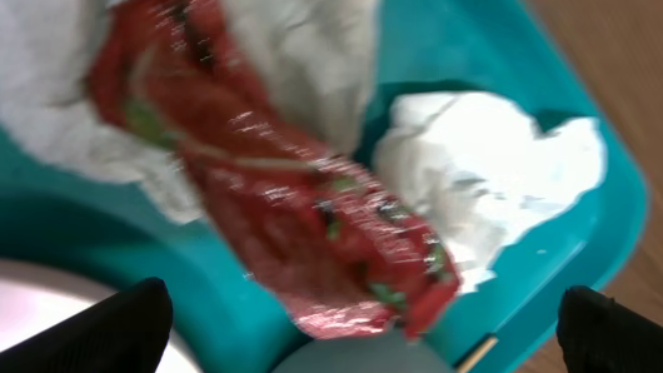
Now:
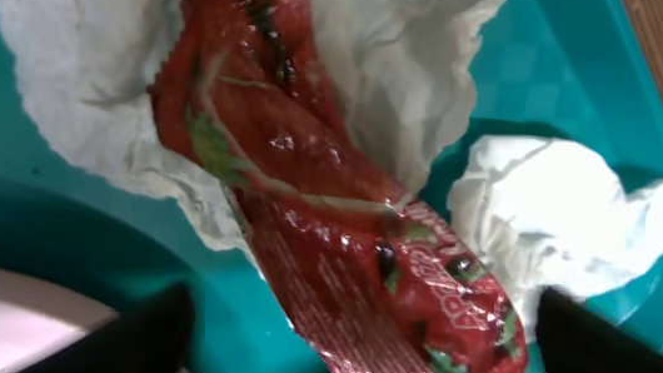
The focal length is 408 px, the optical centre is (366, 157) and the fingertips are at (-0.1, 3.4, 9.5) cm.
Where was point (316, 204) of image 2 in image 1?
[250, 166]
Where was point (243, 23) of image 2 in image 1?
[161, 23]
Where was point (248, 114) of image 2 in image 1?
[178, 97]
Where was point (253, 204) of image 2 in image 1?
[203, 176]
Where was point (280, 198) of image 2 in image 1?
[217, 164]
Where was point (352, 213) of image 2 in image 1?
[283, 172]
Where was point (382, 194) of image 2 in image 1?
[307, 153]
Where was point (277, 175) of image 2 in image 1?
[210, 144]
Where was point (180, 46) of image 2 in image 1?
[111, 47]
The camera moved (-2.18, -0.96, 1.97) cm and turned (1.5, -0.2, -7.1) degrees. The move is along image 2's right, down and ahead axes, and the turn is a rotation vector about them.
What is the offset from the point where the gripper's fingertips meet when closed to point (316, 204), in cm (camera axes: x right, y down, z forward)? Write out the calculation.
Same point in image 1: (250, 166)
Lens distortion: small
Without the rotation = (250, 166) rotated by (-1.5, 0.2, 7.1) degrees = (251, 162)
Disparity in x = 251 - 316 = -65 px
Pixels from centre = 251 - 366 = -115 px
Depth = (focal length * move right - pixels from centre * move ahead) / disparity = (408 * (-2.18) - (-115) * 1.97) / (-65) = (-889.44 - (-226.55)) / (-65) = -662.89 / (-65) = 10.2 cm
Right of the camera = (x - centre x) * depth / focal length = (316 - 366) * 10.2 / 408 = -1.2 cm
Down from the camera = (y - centre y) * depth / focal length = (204 - 157) * 10.2 / 408 = 1.2 cm
From the fingertips = (right, down, depth) - fingertips = (-1.2, 1.2, 10.2) - (-0.1, 3.4, 9.5) = (-1.1, -2.2, 0.7) cm
Between the fingers? no
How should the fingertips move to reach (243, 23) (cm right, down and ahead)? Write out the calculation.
Same point in image 1: (161, 23)
Lens distortion: small
Without the rotation = (161, 23) rotated by (-1.5, 0.2, 7.1) degrees = (182, 11)
Disparity in x = 182 - 243 = -61 px
Pixels from centre = 182 - 366 = -184 px
Depth = (focal length * move right - pixels from centre * move ahead) / disparity = (408 * (-2.18) - (-184) * 1.97) / (-61) = (-889.44 - (-362.48)) / (-61) = -526.96 / (-61) = 8.6 cm
Right of the camera = (x - centre x) * depth / focal length = (243 - 366) * 8.6 / 408 = -2.6 cm
Down from the camera = (y - centre y) * depth / focal length = (23 - 157) * 8.6 / 408 = -2.8 cm
From the fingertips = (right, down, depth) - fingertips = (-2.6, -2.8, 8.6) - (-0.1, 3.4, 9.5) = (-2.5, -6.2, -0.9) cm
Between the fingers? no
